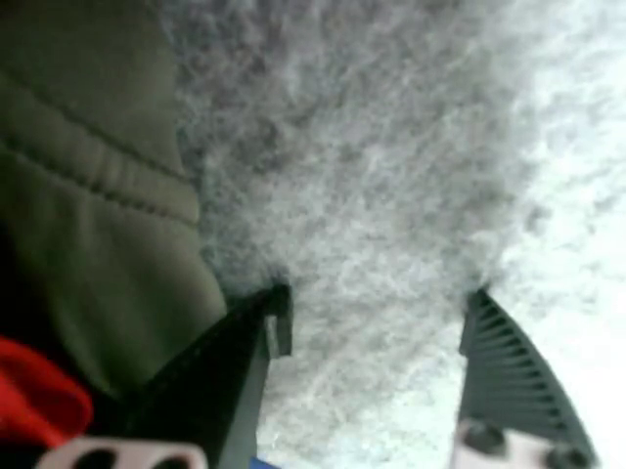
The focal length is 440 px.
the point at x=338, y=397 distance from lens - 149 millimetres.
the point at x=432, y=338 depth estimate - 134 millimetres.
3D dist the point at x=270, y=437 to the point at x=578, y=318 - 111 millimetres.
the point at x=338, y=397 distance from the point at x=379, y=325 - 35 millimetres.
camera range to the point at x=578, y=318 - 130 millimetres.
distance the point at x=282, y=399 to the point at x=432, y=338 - 55 millimetres.
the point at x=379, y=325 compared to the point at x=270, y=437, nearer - The point at x=379, y=325.
